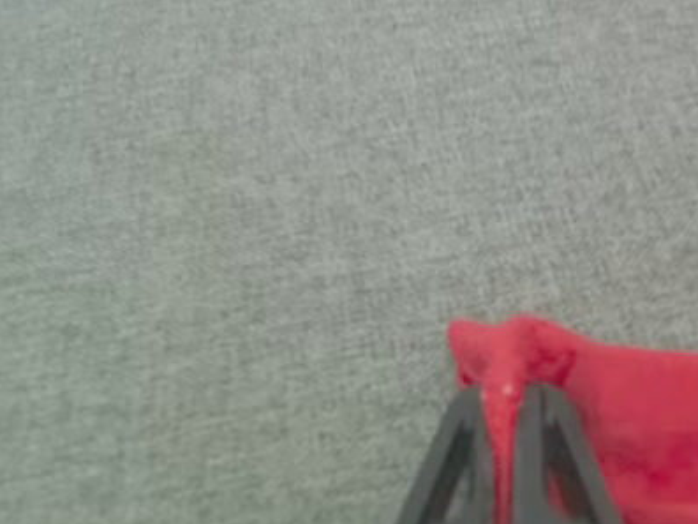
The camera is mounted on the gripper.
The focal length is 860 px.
(1) Tell me the distance between the camera and pixel (x=163, y=500).
Solution: 102 mm.
(2) For this image, determine the depth of pixel (x=557, y=83).
Solution: Somewhere near 139 mm.
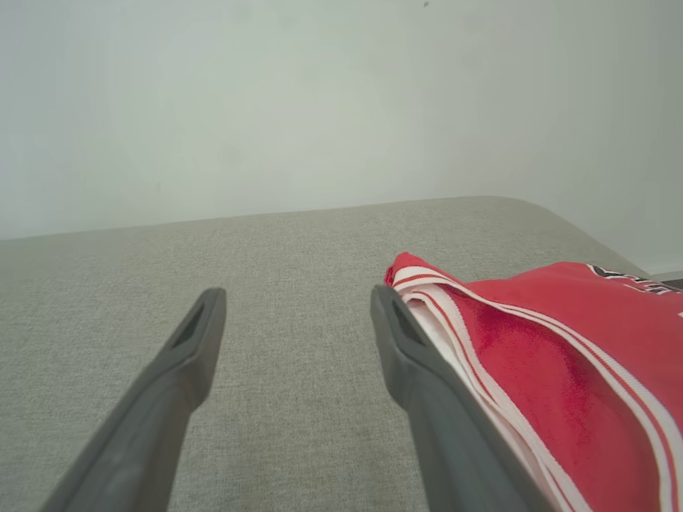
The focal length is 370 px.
(3) Tell me the distance between the camera and pixel (x=386, y=465).
Solution: 162 mm.
(4) For this image, determine the depth of pixel (x=501, y=261).
Solution: Somewhere near 316 mm.
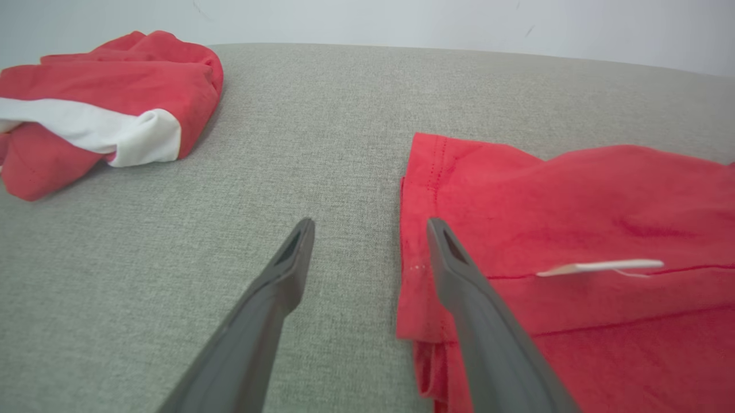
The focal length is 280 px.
(5) Tell me the distance between the camera and pixel (x=468, y=36).
Solution: 480 mm.
(6) For this image, determine the depth of pixel (x=617, y=331).
Solution: Somewhere near 112 mm.
